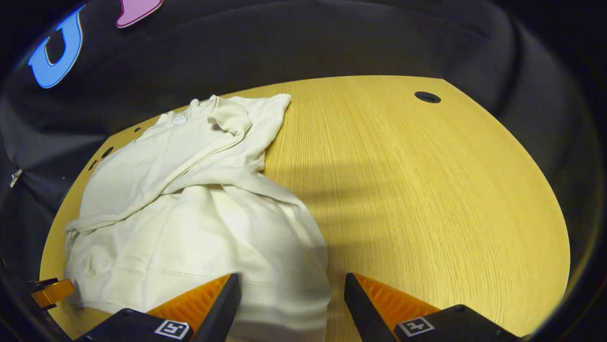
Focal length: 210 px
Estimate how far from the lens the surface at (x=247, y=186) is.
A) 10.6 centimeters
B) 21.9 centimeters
B)
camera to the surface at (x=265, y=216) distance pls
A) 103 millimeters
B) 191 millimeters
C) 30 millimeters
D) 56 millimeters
B)
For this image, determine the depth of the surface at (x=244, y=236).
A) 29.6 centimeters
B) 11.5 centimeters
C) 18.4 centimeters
C)
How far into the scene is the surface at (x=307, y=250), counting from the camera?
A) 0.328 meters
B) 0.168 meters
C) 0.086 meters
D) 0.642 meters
B)
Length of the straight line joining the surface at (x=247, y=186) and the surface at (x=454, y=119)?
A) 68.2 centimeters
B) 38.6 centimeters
B)
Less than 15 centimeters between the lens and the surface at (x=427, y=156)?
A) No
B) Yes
A)
